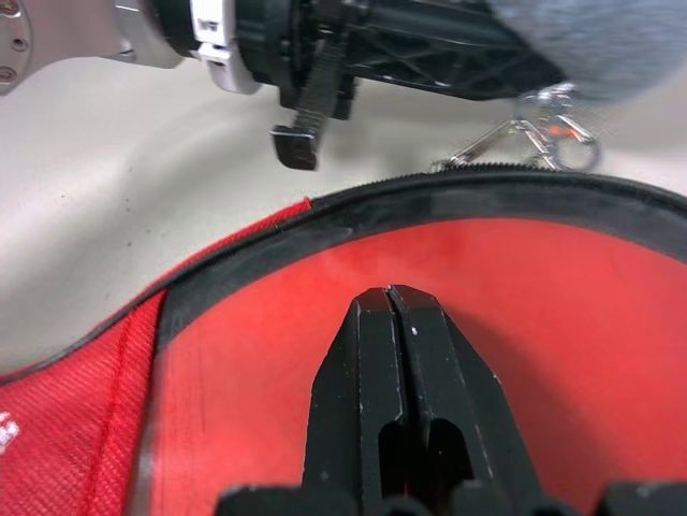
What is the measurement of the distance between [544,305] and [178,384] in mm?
95

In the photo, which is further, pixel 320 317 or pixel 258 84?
pixel 258 84

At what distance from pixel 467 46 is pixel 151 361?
12.4 centimetres

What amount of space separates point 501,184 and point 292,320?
0.239 ft

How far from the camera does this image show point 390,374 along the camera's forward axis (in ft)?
0.218

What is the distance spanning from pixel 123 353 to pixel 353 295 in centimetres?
6.3

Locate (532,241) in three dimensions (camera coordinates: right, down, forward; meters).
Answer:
(0.054, -0.005, 0.117)

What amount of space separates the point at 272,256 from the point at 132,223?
0.337 feet

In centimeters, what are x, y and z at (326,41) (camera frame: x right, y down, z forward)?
(-0.4, -6.8, 13.2)

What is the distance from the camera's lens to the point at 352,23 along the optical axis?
126mm

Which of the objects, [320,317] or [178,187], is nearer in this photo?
[320,317]

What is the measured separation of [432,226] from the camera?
0.406 ft

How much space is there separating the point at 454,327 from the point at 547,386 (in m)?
0.036

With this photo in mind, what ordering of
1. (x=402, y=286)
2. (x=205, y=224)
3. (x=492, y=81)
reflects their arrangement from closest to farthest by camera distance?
(x=402, y=286) → (x=492, y=81) → (x=205, y=224)

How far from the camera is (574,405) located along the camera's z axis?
0.091 m

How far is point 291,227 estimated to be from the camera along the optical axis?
0.422 feet

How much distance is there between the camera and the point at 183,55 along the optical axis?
156 millimetres

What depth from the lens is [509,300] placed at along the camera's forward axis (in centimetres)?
10.9

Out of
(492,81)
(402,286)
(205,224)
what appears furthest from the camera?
(205,224)

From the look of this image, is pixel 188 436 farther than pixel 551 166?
No

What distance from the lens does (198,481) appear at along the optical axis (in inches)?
3.66

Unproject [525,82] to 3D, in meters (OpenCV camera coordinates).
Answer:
(0.058, -0.054, 0.129)

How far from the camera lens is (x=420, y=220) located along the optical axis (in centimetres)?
12.5
